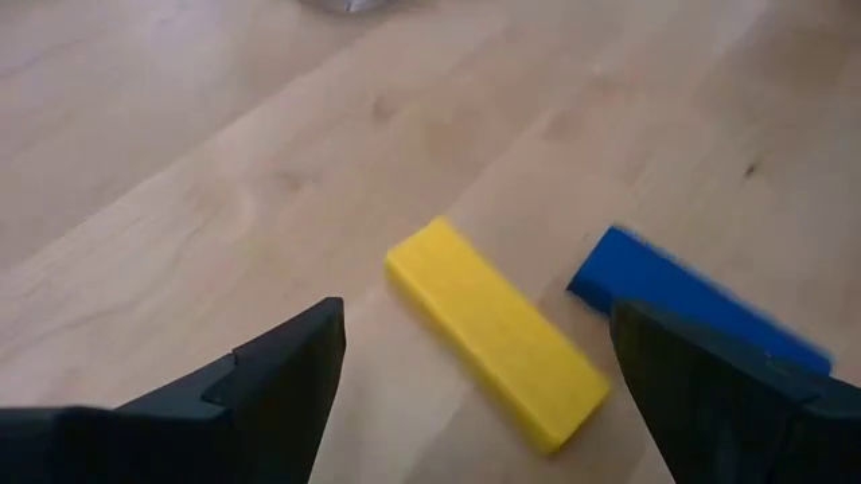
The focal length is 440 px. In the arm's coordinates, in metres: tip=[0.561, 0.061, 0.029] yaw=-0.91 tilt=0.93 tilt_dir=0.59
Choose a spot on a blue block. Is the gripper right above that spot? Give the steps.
Blue block: pixel (673, 291)
Going straight down, the gripper lands at: (465, 343)
Gap right in the image: about 0.063 m
Gap up in the image: about 0.017 m
Image right, in the arm's axes = (cos(yaw), sin(yaw)) = (cos(-0.91), sin(-0.91)) = (0.614, -0.790)
Image up, in the arm's axes = (-sin(yaw), cos(yaw)) = (0.790, 0.614)
Move = gap right * image right + gap up * image up = 0.063 * (0.614, -0.790) + 0.017 * (0.790, 0.614) = (0.052, -0.039) m
New position = tip + move = (0.561, 0.061) + (0.052, -0.039) = (0.613, 0.022) m
Length of the move = sqrt(0.052^2 + (-0.039)^2) = 0.065 m
Lined up (within 0.02 m)? 0.065 >= 0.02, so no
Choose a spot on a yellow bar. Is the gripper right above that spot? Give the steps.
Yellow bar: pixel (497, 334)
Going straight down, the gripper lands at: (465, 343)
Gap right in the image: about 0.009 m
Gap up in the image: about 0.003 m
Image right, in the arm's axes = (cos(yaw), sin(yaw)) = (cos(-0.91), sin(-0.91)) = (0.614, -0.790)
Image up, in the arm's axes = (-sin(yaw), cos(yaw)) = (0.790, 0.614)
Move = gap right * image right + gap up * image up = 0.009 * (0.614, -0.790) + 0.003 * (0.790, 0.614) = (0.008, -0.005) m
New position = tip + move = (0.561, 0.061) + (0.008, -0.005) = (0.569, 0.056) m
Length of the move = sqrt(0.008^2 + (-0.005)^2) = 0.009 m
Lined up (within 0.02 m)? 0.009 < 0.02, so yes
